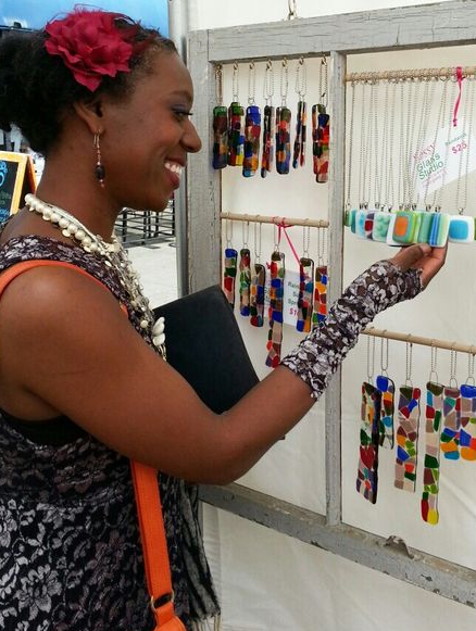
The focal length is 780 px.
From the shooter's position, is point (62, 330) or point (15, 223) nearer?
point (62, 330)

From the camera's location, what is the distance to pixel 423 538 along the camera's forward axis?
61.9 inches

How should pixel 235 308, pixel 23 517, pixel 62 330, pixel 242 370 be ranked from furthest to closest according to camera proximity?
pixel 235 308 → pixel 242 370 → pixel 23 517 → pixel 62 330

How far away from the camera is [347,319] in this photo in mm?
1026

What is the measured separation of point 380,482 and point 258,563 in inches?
17.8

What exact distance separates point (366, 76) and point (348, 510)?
91cm

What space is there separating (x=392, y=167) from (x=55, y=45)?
2.29ft

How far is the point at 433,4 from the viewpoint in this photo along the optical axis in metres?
1.14

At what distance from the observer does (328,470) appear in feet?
4.65

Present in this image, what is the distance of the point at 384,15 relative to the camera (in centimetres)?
119

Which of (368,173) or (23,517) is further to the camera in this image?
(368,173)

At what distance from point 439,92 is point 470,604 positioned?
2.82ft

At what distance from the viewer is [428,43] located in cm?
116

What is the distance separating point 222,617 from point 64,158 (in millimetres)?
1369

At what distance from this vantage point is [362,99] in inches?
56.3

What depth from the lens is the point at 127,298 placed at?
101cm

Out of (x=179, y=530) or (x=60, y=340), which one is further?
(x=179, y=530)

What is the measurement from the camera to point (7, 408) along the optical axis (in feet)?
3.10

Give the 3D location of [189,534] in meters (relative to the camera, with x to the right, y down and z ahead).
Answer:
(-0.07, 0.34, 1.21)

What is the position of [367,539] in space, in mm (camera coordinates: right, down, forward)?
(233, 402, 1402)

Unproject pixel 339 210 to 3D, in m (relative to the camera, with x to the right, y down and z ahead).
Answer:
(0.17, -0.18, 1.33)

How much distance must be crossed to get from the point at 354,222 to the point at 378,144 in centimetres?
23

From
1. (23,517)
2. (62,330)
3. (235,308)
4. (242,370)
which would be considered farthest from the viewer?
(235,308)
